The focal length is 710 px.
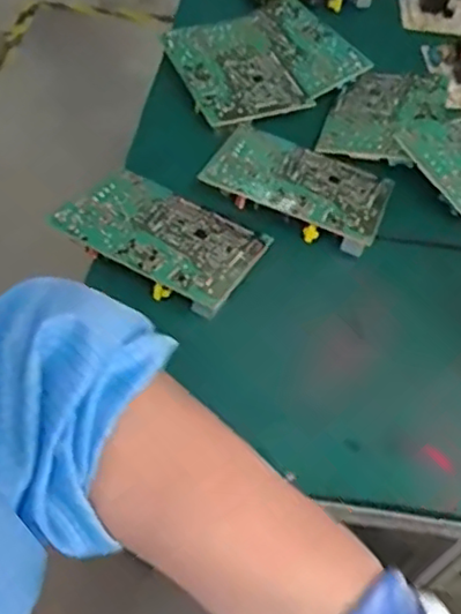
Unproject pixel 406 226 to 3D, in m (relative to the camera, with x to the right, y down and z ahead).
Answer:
(0.135, -0.062, 0.547)

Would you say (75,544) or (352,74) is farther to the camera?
(352,74)

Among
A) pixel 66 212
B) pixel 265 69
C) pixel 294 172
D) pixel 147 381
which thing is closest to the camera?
pixel 147 381

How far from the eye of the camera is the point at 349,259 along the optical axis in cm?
53.1

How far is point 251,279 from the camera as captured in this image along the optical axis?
1.744ft

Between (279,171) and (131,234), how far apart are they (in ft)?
0.448

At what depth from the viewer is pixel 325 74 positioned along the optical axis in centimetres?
64.9

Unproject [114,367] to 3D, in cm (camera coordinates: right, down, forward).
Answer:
(-4.9, 2.5, 30.1)

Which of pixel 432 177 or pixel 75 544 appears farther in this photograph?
pixel 432 177

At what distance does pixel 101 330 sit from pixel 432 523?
0.250 metres

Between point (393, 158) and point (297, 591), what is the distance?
15.85 inches

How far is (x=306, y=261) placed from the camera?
53.3 centimetres

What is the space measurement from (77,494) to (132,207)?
283 mm

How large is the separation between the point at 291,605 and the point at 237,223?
1.049ft

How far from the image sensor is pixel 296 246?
53.9cm

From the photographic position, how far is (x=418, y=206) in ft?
1.849

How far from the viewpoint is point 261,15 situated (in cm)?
70.1

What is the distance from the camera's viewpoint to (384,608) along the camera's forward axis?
25.6 centimetres

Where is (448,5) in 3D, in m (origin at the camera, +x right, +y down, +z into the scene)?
(0.237, -0.329, 0.766)

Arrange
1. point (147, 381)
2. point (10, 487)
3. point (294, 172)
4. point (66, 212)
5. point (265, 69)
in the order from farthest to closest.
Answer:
point (265, 69) > point (294, 172) > point (66, 212) > point (147, 381) > point (10, 487)

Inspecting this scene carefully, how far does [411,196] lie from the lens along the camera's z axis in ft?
1.875

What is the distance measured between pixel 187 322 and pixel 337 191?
16.1 centimetres
